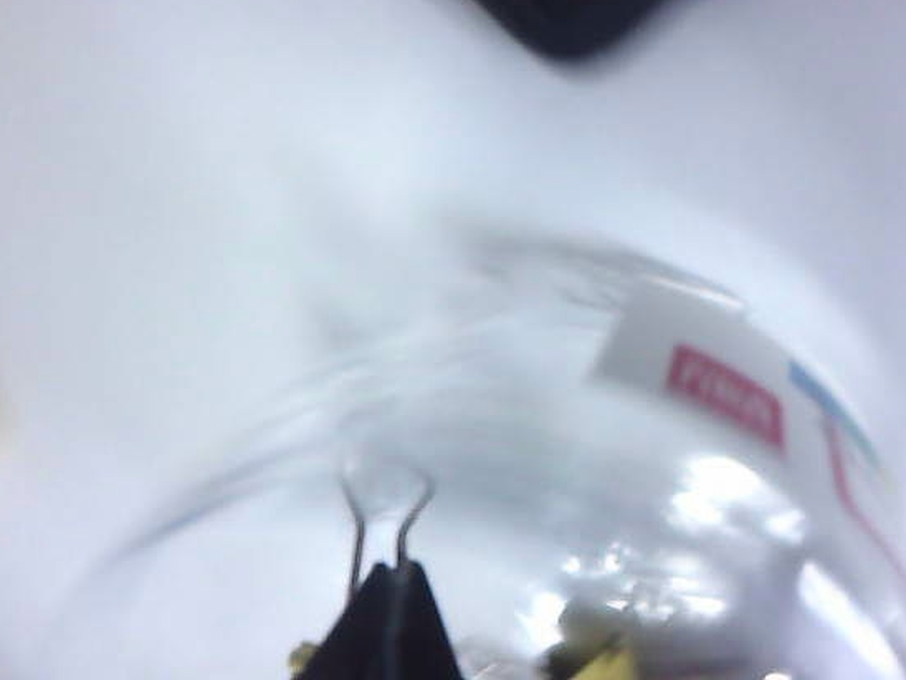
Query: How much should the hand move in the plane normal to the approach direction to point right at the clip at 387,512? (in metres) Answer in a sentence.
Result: Aligning the claw with the clip at 387,512 in the end effector's frame takes 0.008 metres left and 0.032 metres down.
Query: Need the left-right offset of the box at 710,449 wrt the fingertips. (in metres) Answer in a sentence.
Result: The lateral shift required before the jaws line up with the box at 710,449 is 0.046 metres right.
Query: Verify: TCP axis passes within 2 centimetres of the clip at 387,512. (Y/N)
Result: N
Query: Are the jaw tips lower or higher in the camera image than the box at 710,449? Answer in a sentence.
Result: In the camera image, the jaw tips appear lower than the box at 710,449.
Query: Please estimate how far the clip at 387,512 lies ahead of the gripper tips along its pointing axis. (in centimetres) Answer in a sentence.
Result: The approach depth from the fingertips to the clip at 387,512 is about 4.3 centimetres.
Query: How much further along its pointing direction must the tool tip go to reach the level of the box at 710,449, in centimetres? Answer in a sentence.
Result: Depth-wise, along the approach, the box at 710,449 lies in front of the fingers by 2.8 centimetres.
